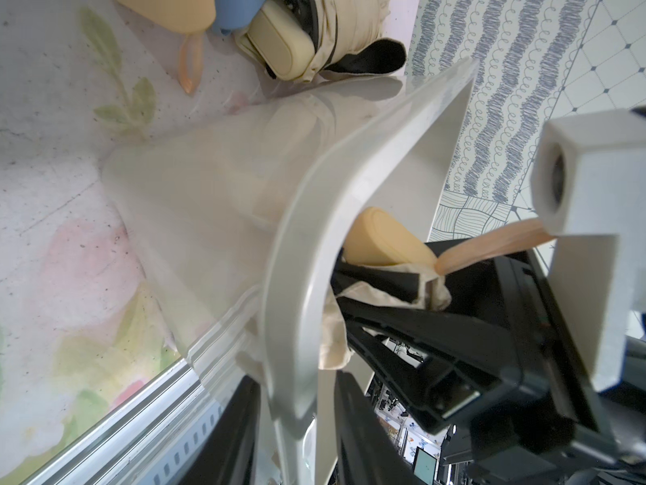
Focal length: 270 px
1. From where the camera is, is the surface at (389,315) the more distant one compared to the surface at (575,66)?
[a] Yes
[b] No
b
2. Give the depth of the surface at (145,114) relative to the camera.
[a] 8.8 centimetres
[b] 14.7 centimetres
b
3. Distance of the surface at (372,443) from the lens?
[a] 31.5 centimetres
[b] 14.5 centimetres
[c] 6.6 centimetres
c
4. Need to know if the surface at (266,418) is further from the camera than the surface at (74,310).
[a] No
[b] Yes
a
